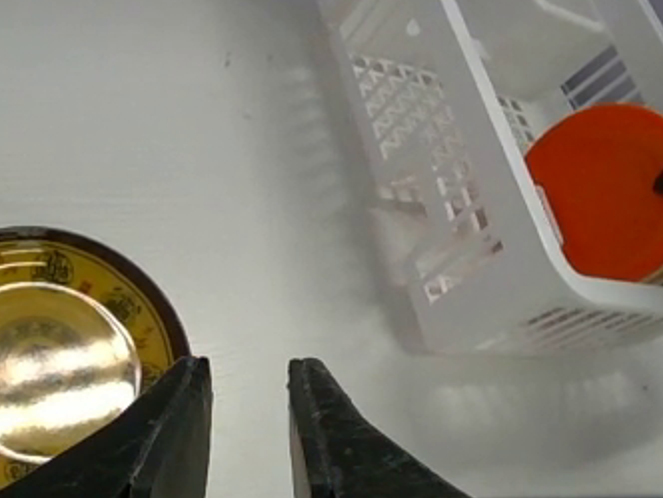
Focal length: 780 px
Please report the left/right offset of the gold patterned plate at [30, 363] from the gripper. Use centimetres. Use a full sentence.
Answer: Taken left-right from the claw, the gold patterned plate at [30, 363] is located 11.6 centimeters to the left.
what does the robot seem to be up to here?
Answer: It looks like it's moving items between the table and the white basket.
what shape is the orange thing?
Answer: It looks round and mostly flat, like a disc.
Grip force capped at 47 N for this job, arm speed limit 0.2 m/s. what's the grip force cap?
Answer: 47 N
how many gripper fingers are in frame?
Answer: two
